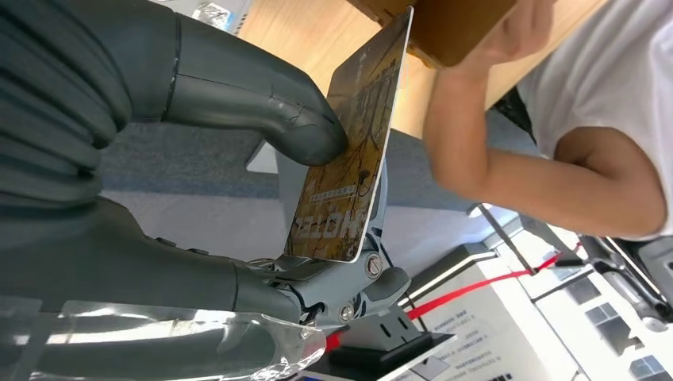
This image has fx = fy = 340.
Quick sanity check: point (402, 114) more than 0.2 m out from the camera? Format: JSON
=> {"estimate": true}
